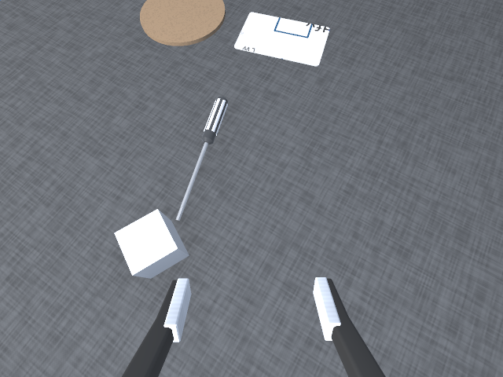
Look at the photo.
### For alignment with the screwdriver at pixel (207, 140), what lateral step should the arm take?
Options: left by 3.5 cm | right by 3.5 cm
left by 3.5 cm

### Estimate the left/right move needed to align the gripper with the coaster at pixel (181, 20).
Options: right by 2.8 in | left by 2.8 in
left by 2.8 in

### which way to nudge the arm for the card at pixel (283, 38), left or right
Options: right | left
right

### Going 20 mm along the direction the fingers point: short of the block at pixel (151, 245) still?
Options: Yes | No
Yes

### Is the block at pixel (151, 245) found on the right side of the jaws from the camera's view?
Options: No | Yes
No

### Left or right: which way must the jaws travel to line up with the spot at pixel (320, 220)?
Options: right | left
right

